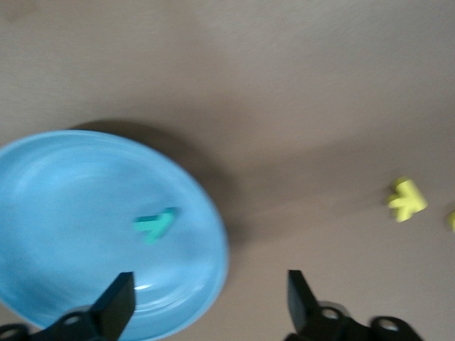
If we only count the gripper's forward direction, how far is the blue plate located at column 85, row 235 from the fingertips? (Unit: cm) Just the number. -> 6.4
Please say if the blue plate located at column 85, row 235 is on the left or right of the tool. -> left
